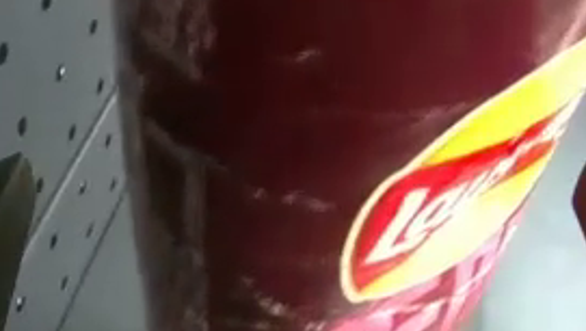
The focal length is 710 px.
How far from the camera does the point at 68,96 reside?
0.224m

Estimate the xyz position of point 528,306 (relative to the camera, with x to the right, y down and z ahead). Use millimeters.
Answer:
(89, 54, 271)

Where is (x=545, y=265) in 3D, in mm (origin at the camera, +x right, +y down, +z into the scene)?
(99, 40, 284)

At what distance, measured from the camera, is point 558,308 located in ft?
0.883

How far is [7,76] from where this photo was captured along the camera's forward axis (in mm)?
186

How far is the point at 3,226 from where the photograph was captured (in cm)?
10.5

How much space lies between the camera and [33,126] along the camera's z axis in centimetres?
20.6

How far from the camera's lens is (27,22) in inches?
7.51

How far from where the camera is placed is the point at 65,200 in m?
0.238

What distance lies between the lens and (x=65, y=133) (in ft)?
0.753

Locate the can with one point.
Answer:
(366, 202)
